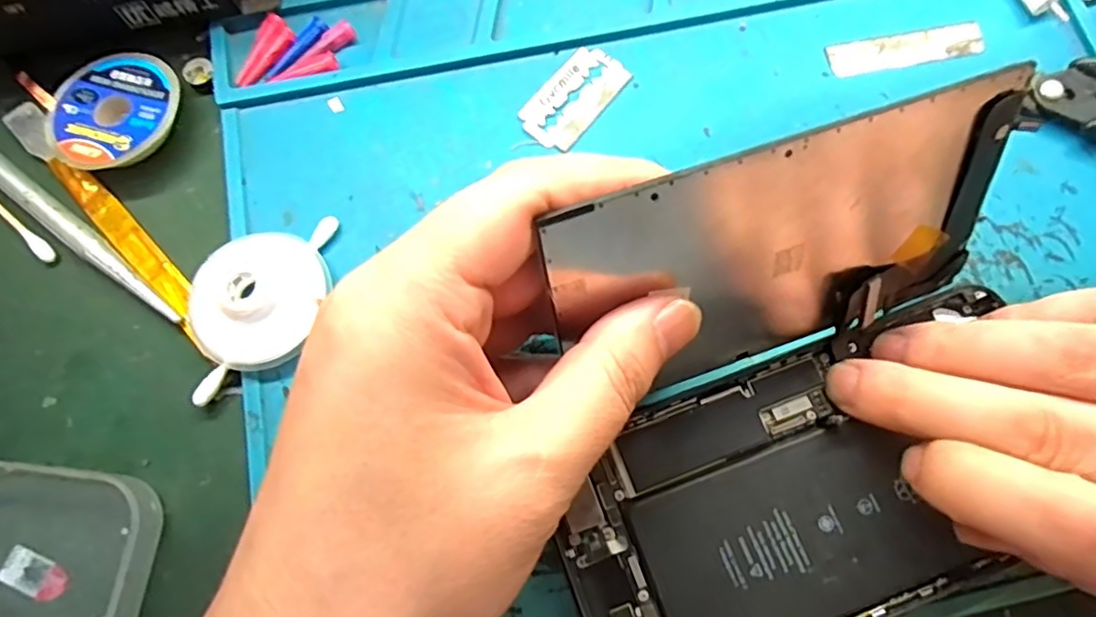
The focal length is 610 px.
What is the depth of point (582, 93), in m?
0.215
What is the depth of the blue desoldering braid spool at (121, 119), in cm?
21.0
